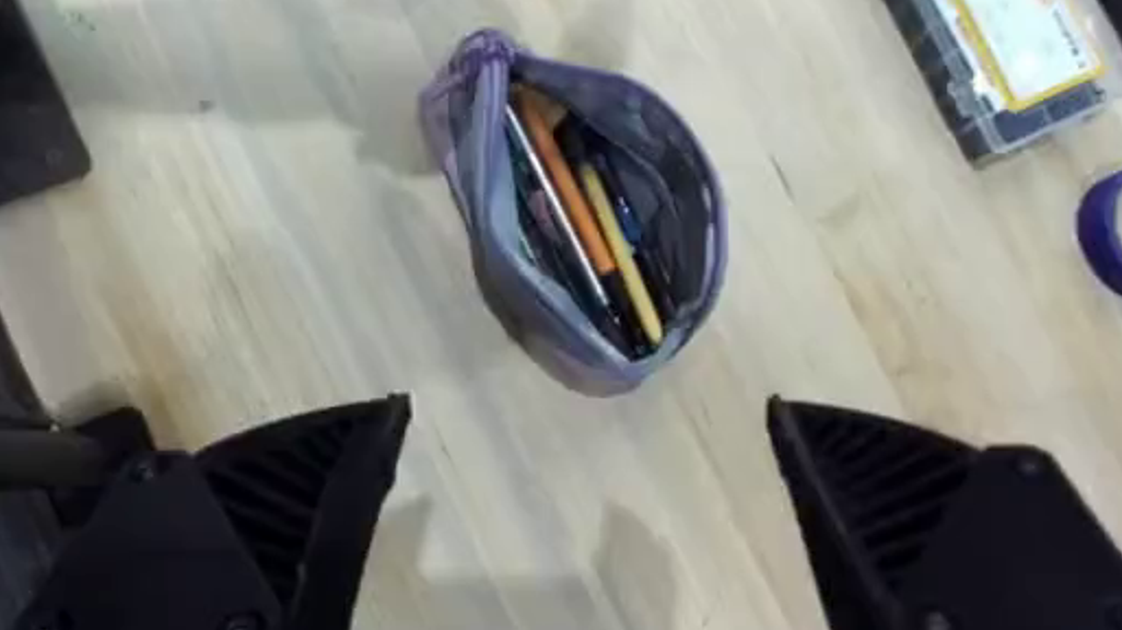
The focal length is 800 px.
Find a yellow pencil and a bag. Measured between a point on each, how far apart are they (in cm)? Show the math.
Yellow pencil: pixel (598, 197), depth ≈ 46.3 cm
Bag: pixel (665, 176), depth ≈ 43.6 cm
Gap in the image plane ≈ 3.7 cm
Depth gap = 46.3 - 43.6 = 2.7 cm
Distance = sqrt(gap in the image plane^2 + depth gap^2) = sqrt(3.7^2 + 2.7^2) = 4.6 cm
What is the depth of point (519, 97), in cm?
45.3
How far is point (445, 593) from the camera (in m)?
0.44
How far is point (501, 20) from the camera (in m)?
0.51
